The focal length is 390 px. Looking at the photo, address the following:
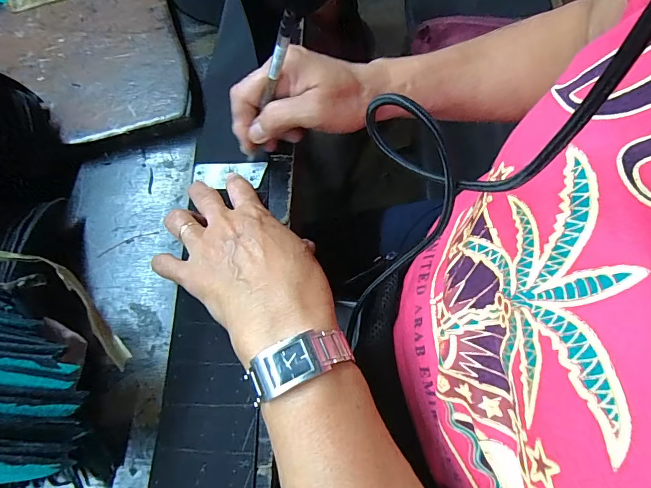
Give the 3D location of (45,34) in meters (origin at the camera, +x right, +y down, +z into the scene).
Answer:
(-0.271, -0.202, 0.381)

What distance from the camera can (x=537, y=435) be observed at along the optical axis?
15.1cm

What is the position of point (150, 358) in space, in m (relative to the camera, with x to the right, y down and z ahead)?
(-0.124, 0.081, 0.279)

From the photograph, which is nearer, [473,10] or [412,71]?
[412,71]

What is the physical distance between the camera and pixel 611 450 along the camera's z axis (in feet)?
0.41

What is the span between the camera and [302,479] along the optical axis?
169 millimetres

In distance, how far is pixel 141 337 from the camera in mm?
286

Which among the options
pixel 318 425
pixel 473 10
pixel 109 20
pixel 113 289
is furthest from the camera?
pixel 473 10

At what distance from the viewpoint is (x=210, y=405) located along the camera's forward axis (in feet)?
0.87

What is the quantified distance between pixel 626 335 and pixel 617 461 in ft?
0.13

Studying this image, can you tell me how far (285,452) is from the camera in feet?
0.57

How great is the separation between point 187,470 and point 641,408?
9.54 inches

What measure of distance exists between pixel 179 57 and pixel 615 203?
37.0 centimetres

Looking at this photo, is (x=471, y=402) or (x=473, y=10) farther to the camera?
(x=473, y=10)

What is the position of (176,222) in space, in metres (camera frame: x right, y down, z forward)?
(-0.100, -0.014, 0.265)

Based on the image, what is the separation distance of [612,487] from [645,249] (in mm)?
80

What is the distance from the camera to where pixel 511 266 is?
0.19 metres

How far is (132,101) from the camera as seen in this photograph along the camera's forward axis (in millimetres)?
350

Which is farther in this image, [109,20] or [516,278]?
[109,20]

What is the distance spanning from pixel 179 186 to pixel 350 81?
167 millimetres

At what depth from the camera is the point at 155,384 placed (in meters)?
0.27

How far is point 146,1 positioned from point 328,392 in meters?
0.43

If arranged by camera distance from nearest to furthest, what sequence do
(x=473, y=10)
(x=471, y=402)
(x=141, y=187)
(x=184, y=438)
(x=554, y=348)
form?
1. (x=554, y=348)
2. (x=471, y=402)
3. (x=184, y=438)
4. (x=141, y=187)
5. (x=473, y=10)
